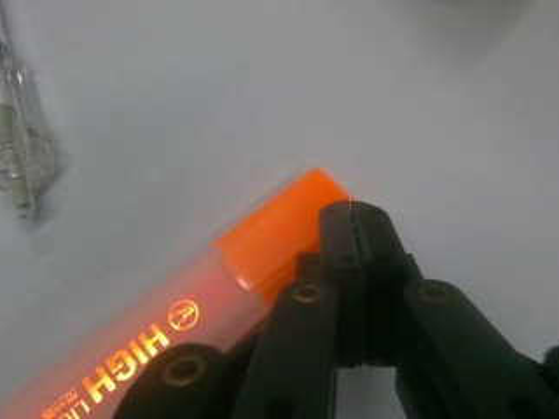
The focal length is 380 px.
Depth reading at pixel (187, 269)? 118 mm
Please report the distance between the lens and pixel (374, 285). 75 mm
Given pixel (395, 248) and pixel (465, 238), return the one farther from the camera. pixel (465, 238)
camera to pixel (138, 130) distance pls 136 mm
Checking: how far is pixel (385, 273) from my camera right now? 74 mm
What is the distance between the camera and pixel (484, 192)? 133 mm
